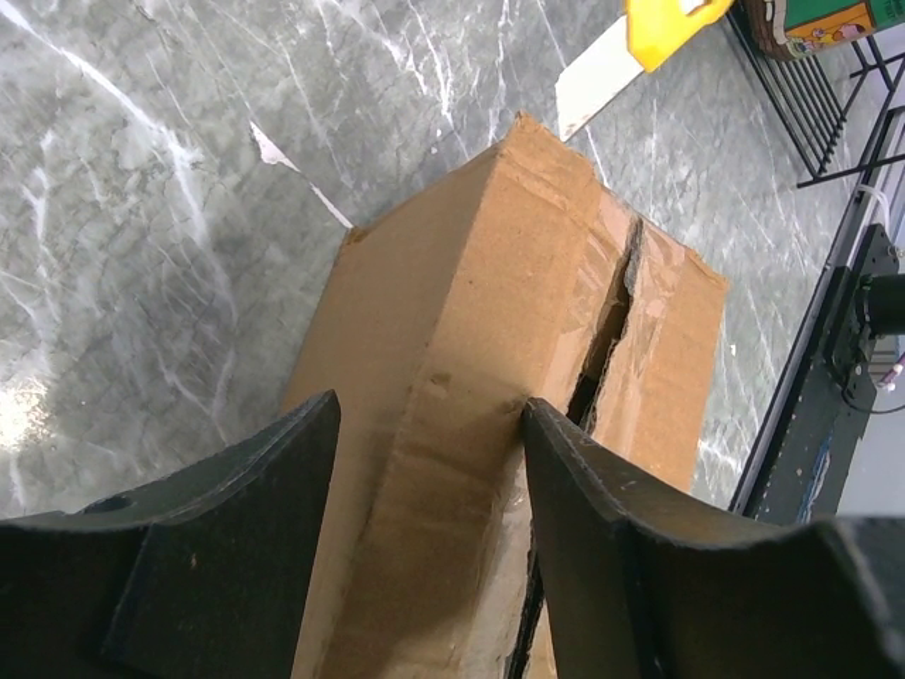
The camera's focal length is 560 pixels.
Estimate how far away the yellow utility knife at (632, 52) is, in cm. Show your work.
Actual span ≈ 1.7 cm
Opposite edges: (611, 25), (647, 71)
Apparent span = √((647 − 611)² + (71 − 25)²) = 58 px
Depth = focal length × actual span / apparent span = 560 × 1.7 / 58 = 16.4 cm
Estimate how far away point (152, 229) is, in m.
0.229
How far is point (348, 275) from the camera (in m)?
0.238
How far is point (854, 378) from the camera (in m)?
0.556
